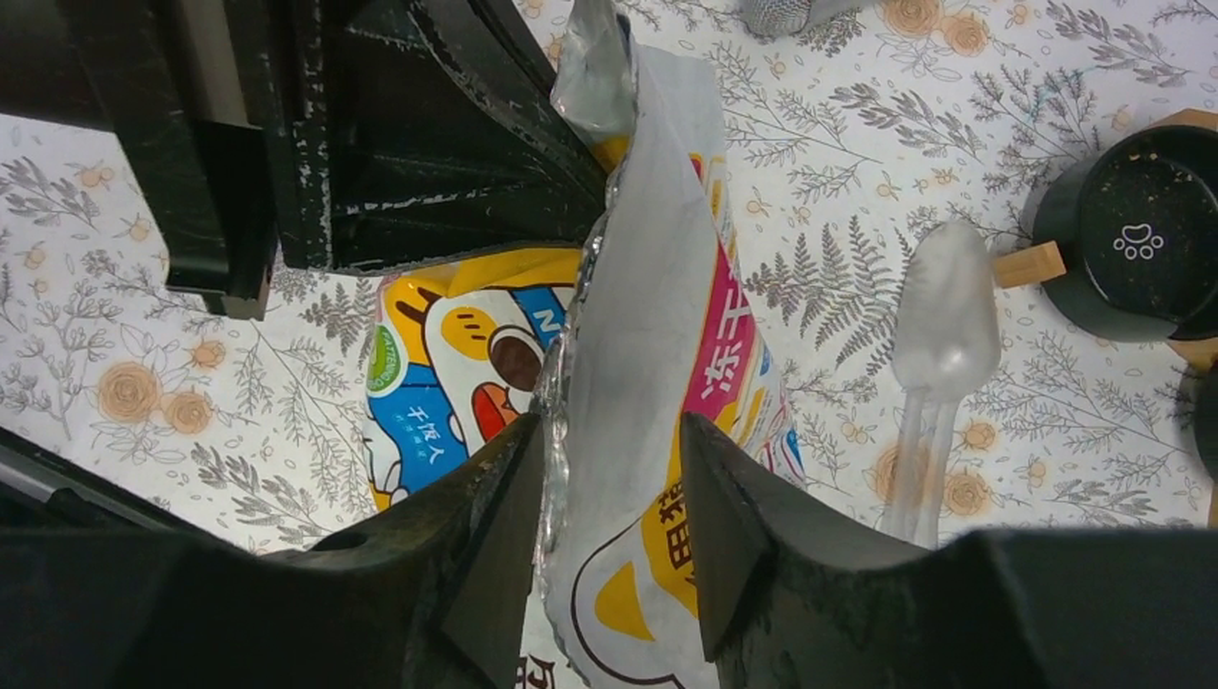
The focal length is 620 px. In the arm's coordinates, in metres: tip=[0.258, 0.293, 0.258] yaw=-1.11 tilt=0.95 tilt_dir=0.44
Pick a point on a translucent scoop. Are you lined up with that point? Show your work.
Translucent scoop: pixel (945, 348)
Spot straight below the gripper: (611, 425)
Offset right in the image: about 0.207 m
Offset up in the image: about 0.035 m
Image right, in the arm's axes = (cos(yaw), sin(yaw)) = (cos(-1.11), sin(-1.11)) = (0.445, -0.896)
Image up, in the arm's axes = (-sin(yaw), cos(yaw)) = (0.896, 0.445)
Move = offset right * image right + offset up * image up = 0.207 * (0.445, -0.896) + 0.035 * (0.896, 0.445) = (0.123, -0.170) m
New position = tip + move = (0.258, 0.293) + (0.123, -0.170) = (0.381, 0.123) m
Length of the move = sqrt(0.123^2 + (-0.170)^2) = 0.210 m
Lined up (within 0.02 m)? 0.210 >= 0.02, so no
